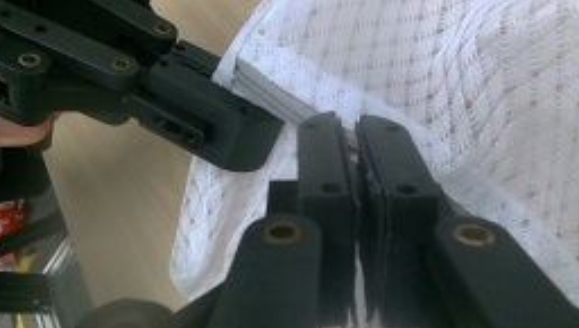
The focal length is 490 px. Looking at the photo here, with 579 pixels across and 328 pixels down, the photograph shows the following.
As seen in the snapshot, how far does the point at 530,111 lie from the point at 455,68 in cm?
2.7

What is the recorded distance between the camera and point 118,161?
26.1 centimetres

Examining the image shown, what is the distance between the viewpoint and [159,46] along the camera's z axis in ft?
0.417

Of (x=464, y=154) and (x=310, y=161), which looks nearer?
(x=310, y=161)

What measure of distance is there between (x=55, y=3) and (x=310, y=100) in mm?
76

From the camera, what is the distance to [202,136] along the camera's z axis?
0.122m

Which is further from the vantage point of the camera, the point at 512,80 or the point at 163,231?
the point at 163,231

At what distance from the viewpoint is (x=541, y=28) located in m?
0.129

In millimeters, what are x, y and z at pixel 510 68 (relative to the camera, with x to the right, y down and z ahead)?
(61, -26, 132)

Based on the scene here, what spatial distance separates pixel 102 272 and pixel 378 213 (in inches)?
8.01

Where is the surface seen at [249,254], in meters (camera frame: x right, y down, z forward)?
(-0.005, 0.012, 0.066)

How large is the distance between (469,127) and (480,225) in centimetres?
7.0

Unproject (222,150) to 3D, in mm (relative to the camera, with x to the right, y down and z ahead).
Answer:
(-17, -4, 125)

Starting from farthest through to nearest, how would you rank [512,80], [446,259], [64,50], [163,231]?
1. [163,231]
2. [512,80]
3. [64,50]
4. [446,259]

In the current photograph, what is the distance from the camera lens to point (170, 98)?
0.120m

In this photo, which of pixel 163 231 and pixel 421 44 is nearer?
pixel 421 44

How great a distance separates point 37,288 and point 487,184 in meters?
1.485

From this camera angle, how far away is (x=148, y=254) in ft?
0.747

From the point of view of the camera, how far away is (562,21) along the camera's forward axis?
0.126m

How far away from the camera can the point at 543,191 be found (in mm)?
124

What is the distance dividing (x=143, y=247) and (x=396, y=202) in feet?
0.593

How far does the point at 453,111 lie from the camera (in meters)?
0.139

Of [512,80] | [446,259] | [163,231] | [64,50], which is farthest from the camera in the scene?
[163,231]
